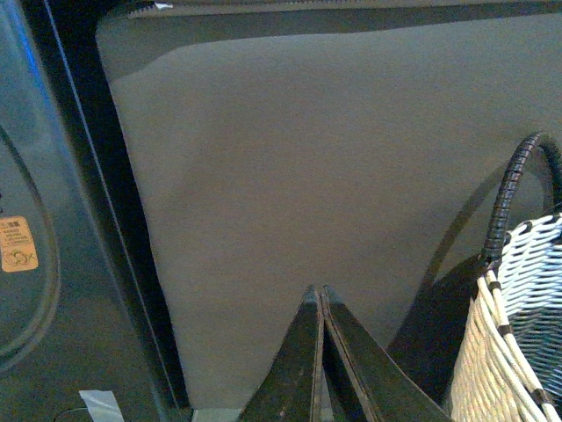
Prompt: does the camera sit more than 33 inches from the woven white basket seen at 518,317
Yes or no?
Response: no

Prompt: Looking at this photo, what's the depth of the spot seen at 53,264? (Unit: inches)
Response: ~13 inches

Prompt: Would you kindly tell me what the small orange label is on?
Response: The grey surface on the left

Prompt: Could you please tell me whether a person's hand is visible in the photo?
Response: No, there is no person's hand visible.

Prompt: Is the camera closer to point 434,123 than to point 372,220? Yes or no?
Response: yes

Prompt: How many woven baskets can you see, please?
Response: One basket

